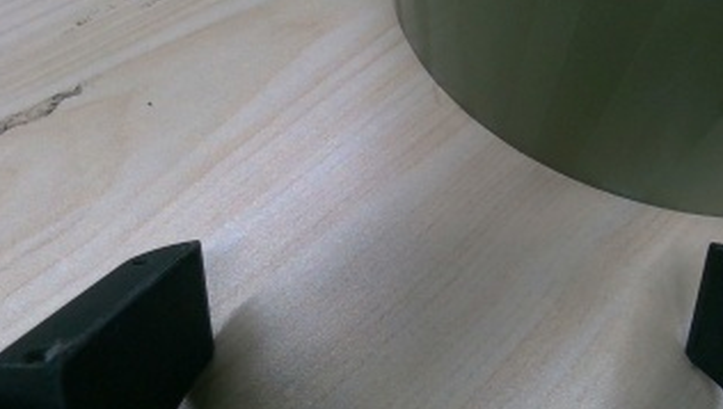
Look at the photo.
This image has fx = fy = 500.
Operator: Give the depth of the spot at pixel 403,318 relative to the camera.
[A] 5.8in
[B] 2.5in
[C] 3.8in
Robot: C
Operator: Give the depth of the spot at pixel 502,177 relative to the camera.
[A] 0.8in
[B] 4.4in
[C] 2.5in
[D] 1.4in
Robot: B
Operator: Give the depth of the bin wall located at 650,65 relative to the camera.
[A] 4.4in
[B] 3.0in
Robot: B
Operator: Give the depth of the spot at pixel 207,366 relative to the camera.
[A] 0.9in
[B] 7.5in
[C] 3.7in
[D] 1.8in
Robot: C
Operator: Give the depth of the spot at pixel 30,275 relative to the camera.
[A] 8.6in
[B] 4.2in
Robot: B
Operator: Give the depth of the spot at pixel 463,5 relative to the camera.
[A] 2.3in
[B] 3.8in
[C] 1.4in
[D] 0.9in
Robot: B
